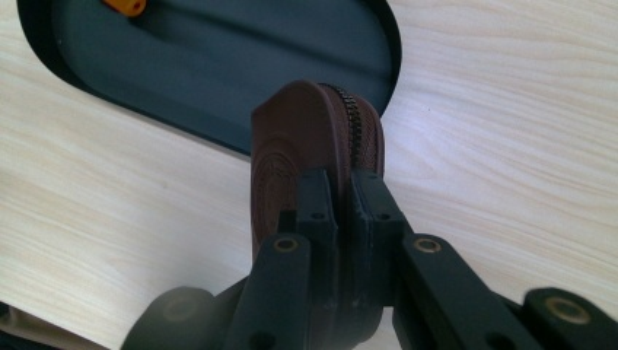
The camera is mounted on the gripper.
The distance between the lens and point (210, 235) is 26.3 centimeters.
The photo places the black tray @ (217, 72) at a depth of 25.7 centimeters.
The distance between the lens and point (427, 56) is 24.6 centimeters.
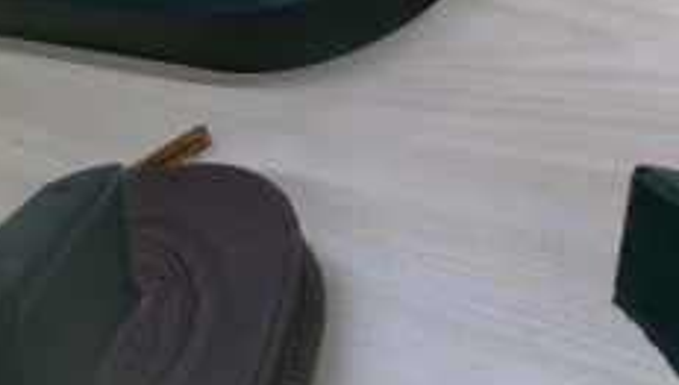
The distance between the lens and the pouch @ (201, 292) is 15.7 centimeters.
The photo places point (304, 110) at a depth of 22.0 centimeters.
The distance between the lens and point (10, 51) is 28.7 centimeters.
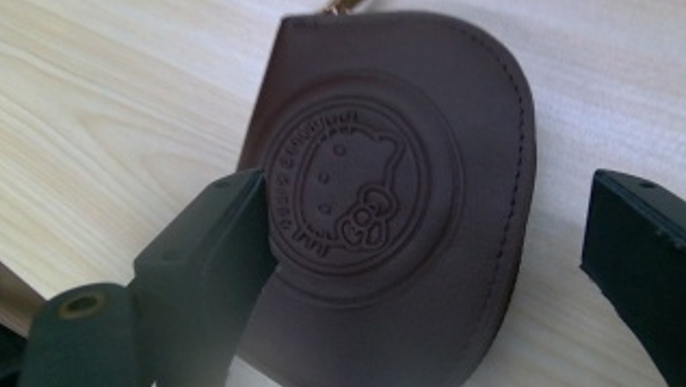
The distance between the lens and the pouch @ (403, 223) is 12.0 centimeters.
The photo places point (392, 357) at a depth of 11.7 centimeters.
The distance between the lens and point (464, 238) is 11.4 centimeters.
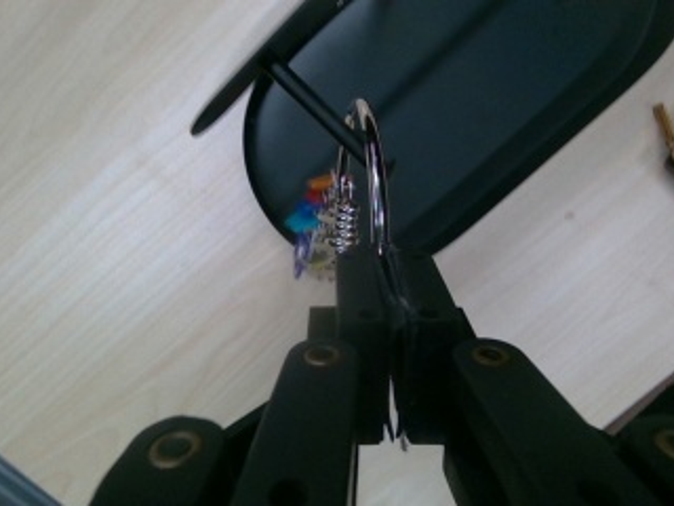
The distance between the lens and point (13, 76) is 27.0 centimeters.
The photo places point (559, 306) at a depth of 32.4 centimeters.
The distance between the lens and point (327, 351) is 7.4 centimeters.
